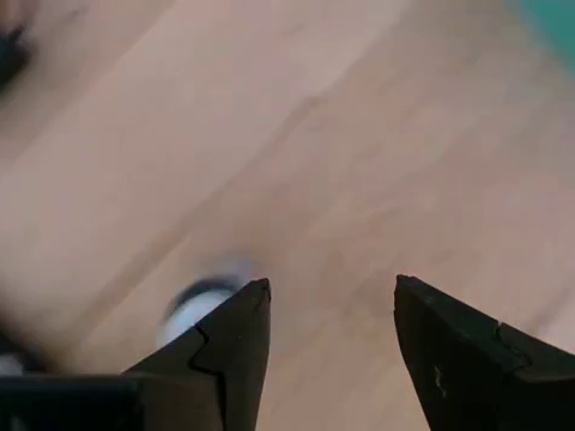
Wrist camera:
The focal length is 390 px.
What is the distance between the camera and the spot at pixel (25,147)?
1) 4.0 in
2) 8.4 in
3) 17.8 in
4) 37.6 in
2)
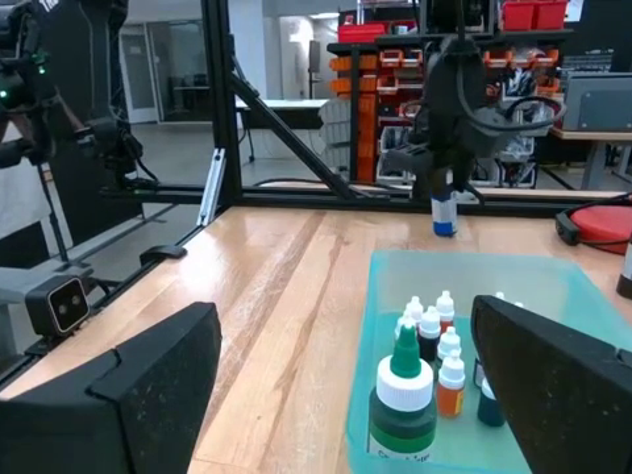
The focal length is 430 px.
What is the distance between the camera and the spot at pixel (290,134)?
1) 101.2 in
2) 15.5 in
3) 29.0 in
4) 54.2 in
3)
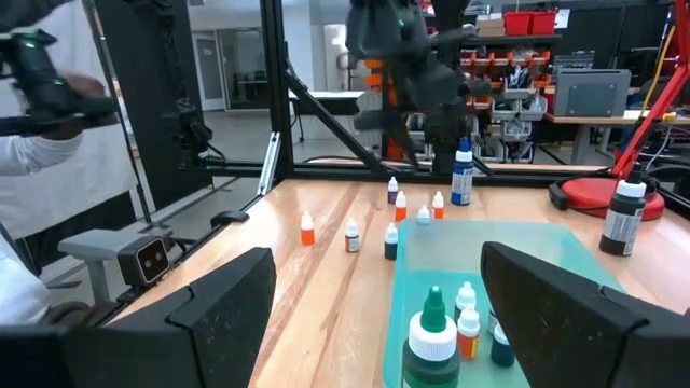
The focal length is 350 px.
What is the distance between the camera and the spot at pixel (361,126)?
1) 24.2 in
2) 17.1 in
2)
